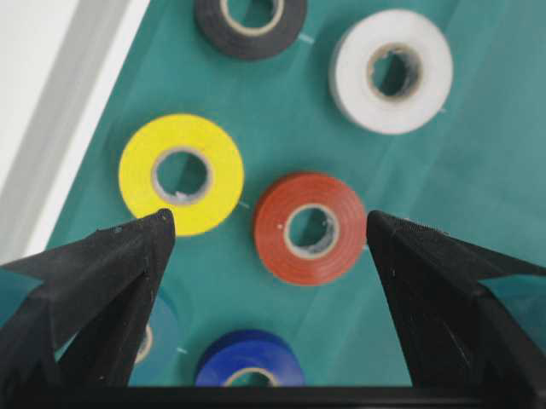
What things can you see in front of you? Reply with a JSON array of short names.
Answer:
["black tape roll", "white tape roll", "yellow tape roll", "red tape roll", "blue tape roll", "teal tape roll", "green surface", "white and grey strip", "black gripper fingers"]
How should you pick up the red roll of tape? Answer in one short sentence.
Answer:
I should close my fingers gently on opposite sides of its outer edge so that I don't squash it.
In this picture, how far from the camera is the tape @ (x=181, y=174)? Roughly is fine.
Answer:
About 35 centimetres.
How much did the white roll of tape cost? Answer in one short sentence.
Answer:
I can't tell what it cost just from looking at it.
